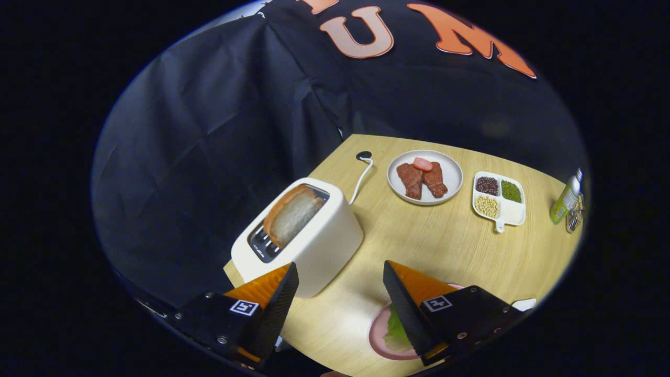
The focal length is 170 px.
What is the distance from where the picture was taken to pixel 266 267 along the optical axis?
0.196 meters

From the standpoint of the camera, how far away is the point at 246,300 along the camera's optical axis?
0.070 meters

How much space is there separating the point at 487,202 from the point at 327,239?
37.0 cm

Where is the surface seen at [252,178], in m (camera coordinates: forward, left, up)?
(0.805, 0.451, 0.102)

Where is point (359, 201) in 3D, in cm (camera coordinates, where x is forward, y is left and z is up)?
(45.8, -5.2, -1.8)

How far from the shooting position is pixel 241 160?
2.407ft

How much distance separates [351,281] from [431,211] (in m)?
0.251

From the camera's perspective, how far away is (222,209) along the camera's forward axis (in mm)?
718

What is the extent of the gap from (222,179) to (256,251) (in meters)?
0.668

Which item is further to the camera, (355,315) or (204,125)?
(204,125)

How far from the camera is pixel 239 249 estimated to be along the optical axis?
0.232 meters

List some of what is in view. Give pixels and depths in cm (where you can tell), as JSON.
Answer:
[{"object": "white toaster", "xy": [303, 235], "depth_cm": 21.5}, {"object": "green bottle", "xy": [566, 196]}, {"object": "grey plate", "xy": [450, 173], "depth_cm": 40.1}, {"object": "pink plate", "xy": [378, 330]}, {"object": "white divided dish", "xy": [515, 212]}, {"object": "white cord", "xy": [358, 184]}]

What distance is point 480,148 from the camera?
466mm

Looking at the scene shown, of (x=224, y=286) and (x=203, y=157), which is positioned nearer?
(x=203, y=157)

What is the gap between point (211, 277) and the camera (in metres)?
0.677

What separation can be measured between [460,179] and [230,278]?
0.732m

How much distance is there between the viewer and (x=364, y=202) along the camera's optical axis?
0.449 metres
